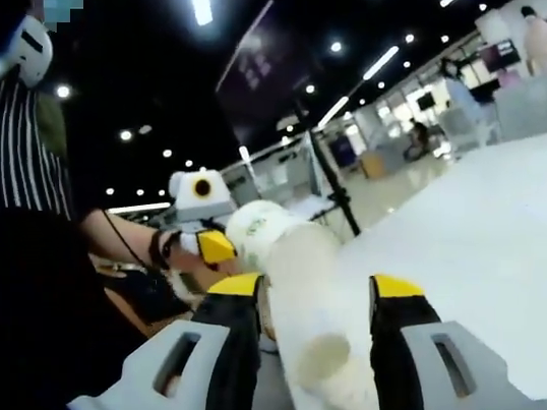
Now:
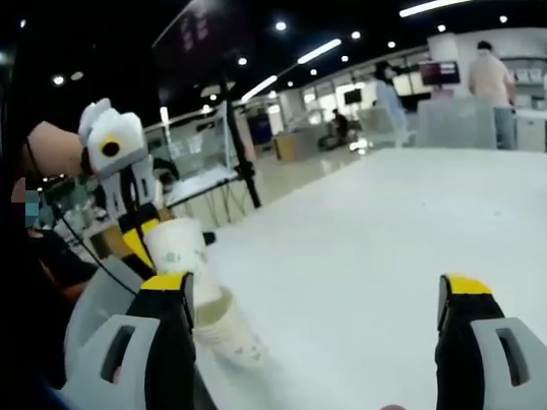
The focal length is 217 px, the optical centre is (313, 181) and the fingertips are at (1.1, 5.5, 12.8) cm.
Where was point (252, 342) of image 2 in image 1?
[365, 385]
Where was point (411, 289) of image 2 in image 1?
[529, 304]
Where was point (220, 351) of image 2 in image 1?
[328, 397]
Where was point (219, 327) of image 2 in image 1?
[333, 378]
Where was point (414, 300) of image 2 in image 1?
[533, 316]
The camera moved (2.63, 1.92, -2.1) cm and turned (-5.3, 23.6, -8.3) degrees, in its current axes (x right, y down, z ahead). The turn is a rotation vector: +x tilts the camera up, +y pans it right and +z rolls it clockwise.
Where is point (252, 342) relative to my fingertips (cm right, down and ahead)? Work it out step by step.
In image 1: (365, 385)
Lens distortion: too large to triangulate
Depth ≈ 19.9 cm
Right of the camera ≈ -7.4 cm
Down from the camera ≈ 19.2 cm
From the fingertips = (right, down, depth) - fingertips = (-7.4, 19.2, 19.9) - (1.1, 5.5, 12.8) = (-8.5, 13.7, 7.1) cm
Is that point where the fingertips would close? no
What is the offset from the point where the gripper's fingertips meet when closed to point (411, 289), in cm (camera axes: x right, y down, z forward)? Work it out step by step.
In image 1: (529, 304)
Lens distortion: too large to triangulate
Depth ≈ 27.3 cm
Right of the camera ≈ 14.6 cm
Down from the camera ≈ 16.2 cm
From the fingertips = (right, down, depth) - fingertips = (14.6, 16.2, 27.3) - (1.1, 5.5, 12.8) = (13.5, 10.7, 14.5) cm
Is that point where the fingertips would close? no
